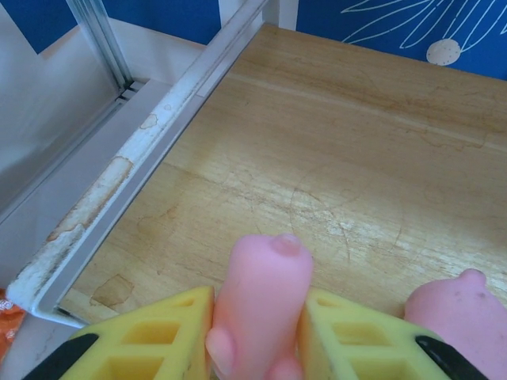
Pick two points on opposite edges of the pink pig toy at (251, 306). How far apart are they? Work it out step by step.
Real size ≈ 2.2 cm
Endpoints: (216, 303), (300, 311)
Apparent size = √((300 − 216)² + (311 − 303)²) = 84 px
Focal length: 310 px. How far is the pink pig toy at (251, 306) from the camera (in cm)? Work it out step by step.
Depth = focal length × real size / apparent size = 310 × 2.2 / 84 = 8.1 cm
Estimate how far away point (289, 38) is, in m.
0.197
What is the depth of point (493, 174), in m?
0.141
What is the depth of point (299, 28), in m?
0.432
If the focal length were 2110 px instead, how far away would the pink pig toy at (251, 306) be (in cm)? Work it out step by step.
Depth = focal length × real size / apparent size = 2110 × 2.2 / 84 = 55.3 cm
